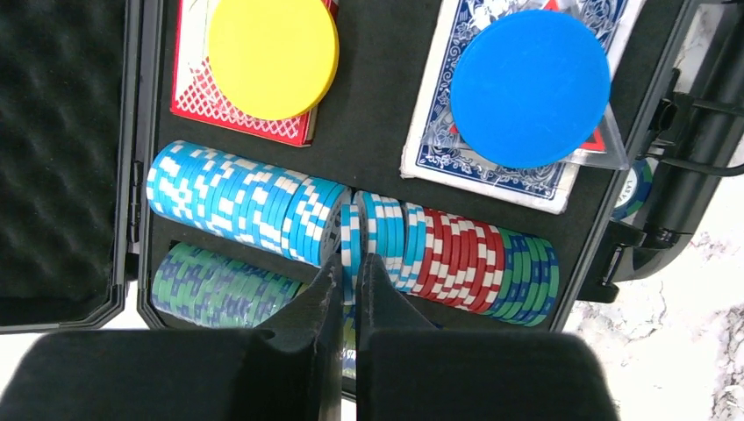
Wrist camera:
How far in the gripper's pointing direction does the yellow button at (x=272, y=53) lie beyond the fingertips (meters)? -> 0.050 meters
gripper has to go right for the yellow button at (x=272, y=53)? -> no
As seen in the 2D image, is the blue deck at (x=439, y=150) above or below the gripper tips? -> above
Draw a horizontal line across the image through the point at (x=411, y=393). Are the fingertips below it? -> no
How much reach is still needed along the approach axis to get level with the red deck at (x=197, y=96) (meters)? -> 0.063 meters
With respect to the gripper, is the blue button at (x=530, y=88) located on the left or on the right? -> right
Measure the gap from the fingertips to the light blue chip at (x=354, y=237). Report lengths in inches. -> 0.7 inches
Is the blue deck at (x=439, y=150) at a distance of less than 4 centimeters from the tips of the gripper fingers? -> no
